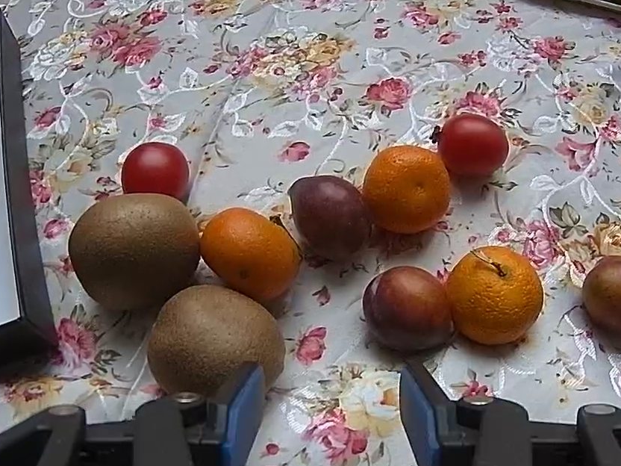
from the camera's view, the tangerine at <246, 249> is, relative to the brown kiwi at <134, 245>, on the right.
The brown kiwi is the target; the vertical direction the tomato at <155, 167> needs to travel in the image is down.
The way the tomato at <155, 167> must go, vertically in the frame, to land at the tangerine is down.
